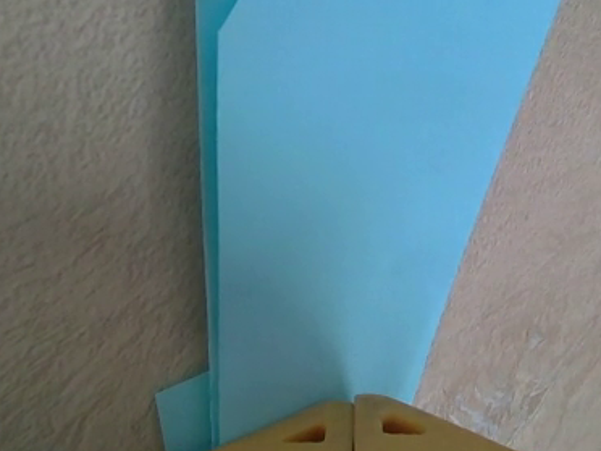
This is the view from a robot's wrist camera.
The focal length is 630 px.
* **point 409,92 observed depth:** 86 millimetres
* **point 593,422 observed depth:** 138 millimetres
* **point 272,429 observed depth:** 82 millimetres
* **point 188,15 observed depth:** 69 millimetres
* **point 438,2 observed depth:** 85 millimetres
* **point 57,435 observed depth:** 73 millimetres
